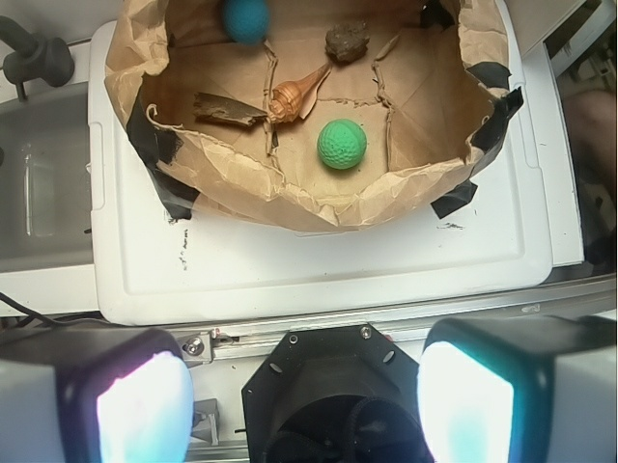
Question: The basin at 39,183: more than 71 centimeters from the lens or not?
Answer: Nope.

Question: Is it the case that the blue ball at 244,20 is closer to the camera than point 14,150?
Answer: Yep.

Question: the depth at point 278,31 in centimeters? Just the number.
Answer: 28.9

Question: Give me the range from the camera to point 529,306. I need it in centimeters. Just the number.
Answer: 27.3

